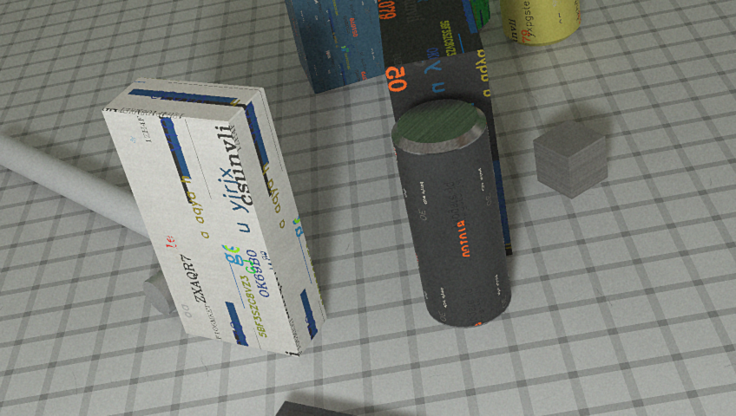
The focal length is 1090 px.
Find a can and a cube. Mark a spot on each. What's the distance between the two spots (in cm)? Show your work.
Can: at (453, 211), depth ~ 60.5 cm
Cube: at (570, 159), depth ~ 72.7 cm
Offset across the image ~ 9.4 cm
Depth offset = 72.7 - 60.5 = 12.2 cm
Distance = sqrt(offset across the image**2 + depth offset**2) = sqrt(9.4**2 + 12.2**2) = 15.4 cm
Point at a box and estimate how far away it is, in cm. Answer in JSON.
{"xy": [219, 211], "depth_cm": 61.6}
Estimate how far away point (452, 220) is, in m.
0.61
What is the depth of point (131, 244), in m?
0.80
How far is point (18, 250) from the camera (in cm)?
82.1
